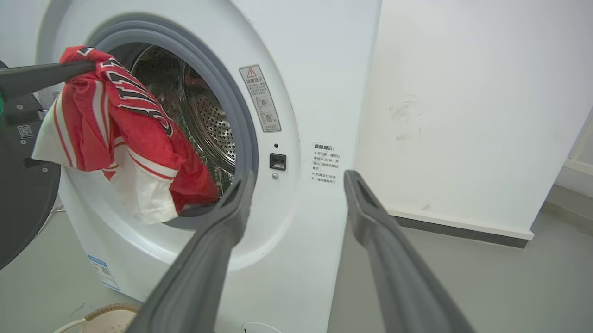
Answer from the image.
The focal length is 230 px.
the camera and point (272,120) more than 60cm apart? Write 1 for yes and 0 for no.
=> 0
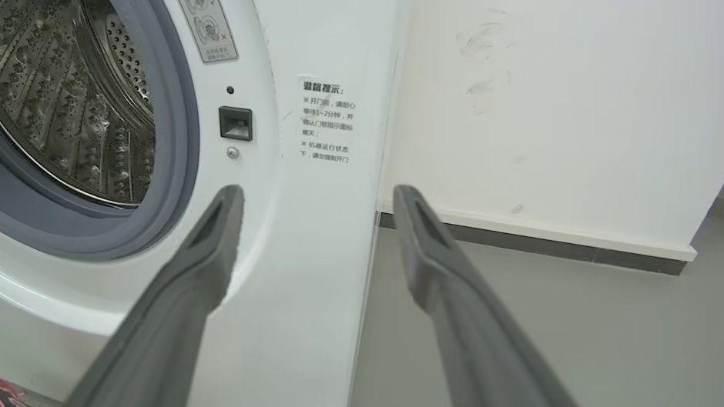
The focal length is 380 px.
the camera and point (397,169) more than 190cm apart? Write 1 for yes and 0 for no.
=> 0
